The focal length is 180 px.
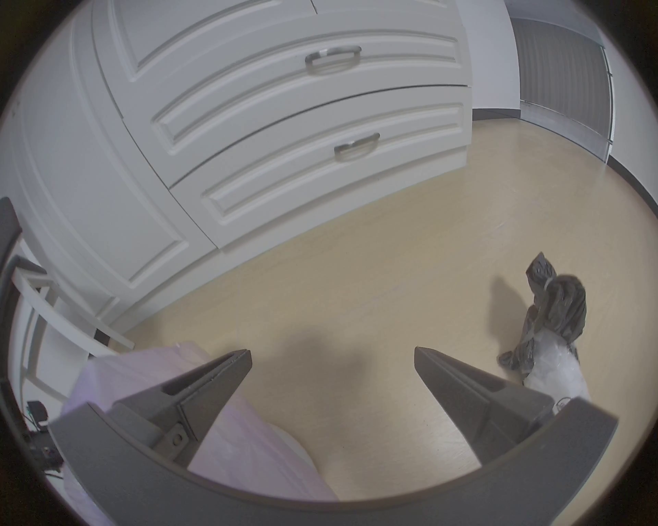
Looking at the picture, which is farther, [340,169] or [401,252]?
[340,169]

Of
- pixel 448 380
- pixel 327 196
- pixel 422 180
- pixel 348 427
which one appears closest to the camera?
pixel 448 380

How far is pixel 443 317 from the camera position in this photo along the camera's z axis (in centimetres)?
23.1

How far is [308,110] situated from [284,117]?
1.89 inches

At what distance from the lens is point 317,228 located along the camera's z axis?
462 mm

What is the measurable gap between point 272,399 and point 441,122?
704 mm

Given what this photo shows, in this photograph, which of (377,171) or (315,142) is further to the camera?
(377,171)

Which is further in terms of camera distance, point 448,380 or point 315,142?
point 315,142

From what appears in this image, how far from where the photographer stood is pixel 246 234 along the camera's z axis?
412 mm

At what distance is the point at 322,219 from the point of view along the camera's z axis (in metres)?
0.459

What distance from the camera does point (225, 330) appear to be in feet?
1.116

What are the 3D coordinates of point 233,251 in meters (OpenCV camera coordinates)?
(-0.249, -0.031, 0.430)

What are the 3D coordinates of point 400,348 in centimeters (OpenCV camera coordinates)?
(10.1, 12.0, 22.7)

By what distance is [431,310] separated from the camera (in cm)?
24.5

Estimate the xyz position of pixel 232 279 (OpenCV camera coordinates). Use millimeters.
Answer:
(-260, 44, 441)

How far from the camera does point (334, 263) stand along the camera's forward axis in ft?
1.210

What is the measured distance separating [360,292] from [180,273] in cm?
49.1

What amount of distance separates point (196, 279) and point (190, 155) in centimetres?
34.4

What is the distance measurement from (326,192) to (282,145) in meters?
0.142

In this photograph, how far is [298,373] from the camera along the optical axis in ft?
0.812

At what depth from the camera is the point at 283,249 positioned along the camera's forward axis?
45.1 cm

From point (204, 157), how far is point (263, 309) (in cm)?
32.5

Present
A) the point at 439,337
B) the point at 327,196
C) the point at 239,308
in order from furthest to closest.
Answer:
the point at 327,196, the point at 239,308, the point at 439,337
